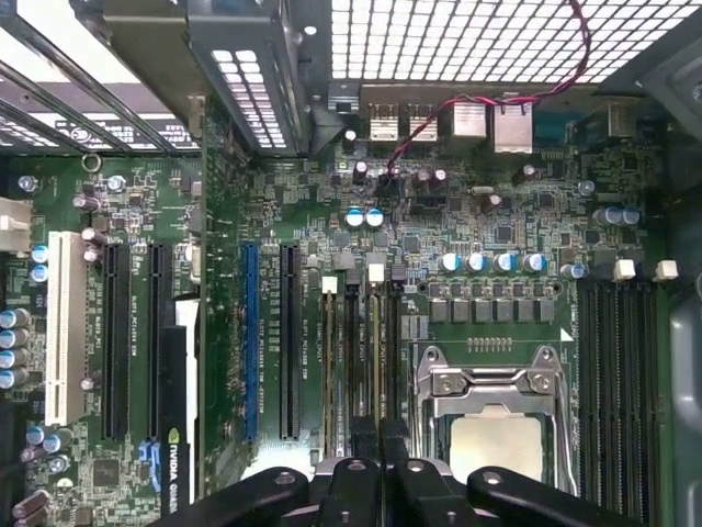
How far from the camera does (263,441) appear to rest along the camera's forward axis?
0.205 m

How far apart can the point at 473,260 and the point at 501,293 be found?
0.023 metres

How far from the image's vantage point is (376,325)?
20.6cm

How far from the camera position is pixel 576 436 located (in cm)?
21.0

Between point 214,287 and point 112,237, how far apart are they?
0.307 feet

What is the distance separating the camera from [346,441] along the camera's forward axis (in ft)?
0.659

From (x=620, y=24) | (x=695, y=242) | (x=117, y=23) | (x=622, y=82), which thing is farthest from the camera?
(x=695, y=242)

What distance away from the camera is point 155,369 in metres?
0.201

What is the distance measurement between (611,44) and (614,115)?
0.052 meters

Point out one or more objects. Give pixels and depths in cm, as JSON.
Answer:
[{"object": "processor socket", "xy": [495, 412], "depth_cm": 20.3}]

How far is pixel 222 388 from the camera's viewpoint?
0.154 metres

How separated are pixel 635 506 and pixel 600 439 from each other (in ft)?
0.116

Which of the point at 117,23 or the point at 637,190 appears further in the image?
the point at 637,190

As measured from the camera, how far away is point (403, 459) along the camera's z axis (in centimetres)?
11.8

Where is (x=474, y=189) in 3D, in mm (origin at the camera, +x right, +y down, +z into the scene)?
(61, -39, 211)

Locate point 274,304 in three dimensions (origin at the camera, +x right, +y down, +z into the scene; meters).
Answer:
(-0.035, 0.017, 0.208)

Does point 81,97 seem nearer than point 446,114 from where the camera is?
Yes

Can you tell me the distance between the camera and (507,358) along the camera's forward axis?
0.689 feet
